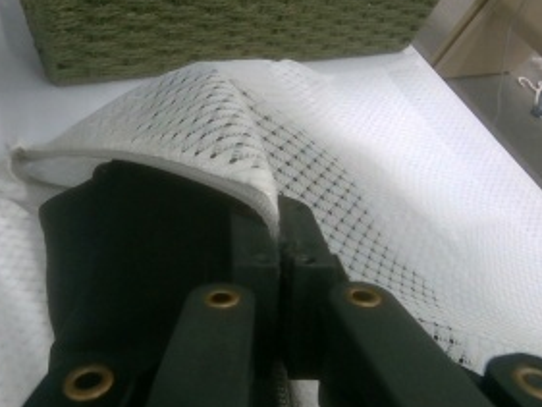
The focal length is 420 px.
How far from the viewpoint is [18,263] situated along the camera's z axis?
21.7 centimetres

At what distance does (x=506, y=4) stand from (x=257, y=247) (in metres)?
1.728

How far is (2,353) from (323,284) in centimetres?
19.0

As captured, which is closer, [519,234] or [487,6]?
[519,234]

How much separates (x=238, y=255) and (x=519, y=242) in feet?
1.165

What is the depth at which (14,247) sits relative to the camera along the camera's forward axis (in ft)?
0.725

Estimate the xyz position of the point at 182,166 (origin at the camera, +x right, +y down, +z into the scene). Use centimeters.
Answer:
(-2.5, -1.0, 11.7)

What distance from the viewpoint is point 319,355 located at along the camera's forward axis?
0.259 ft

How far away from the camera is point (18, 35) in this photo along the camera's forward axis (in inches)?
12.21

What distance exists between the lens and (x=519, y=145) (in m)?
1.645

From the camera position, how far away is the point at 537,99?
6.084 ft

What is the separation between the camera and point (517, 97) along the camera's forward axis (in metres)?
1.824

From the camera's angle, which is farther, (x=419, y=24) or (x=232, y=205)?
(x=419, y=24)

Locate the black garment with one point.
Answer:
(128, 249)

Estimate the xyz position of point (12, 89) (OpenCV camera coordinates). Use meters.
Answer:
(-0.185, -0.082, 0.280)

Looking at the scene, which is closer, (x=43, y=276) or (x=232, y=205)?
(x=232, y=205)

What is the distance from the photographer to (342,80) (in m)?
0.415

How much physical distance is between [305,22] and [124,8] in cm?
16.6
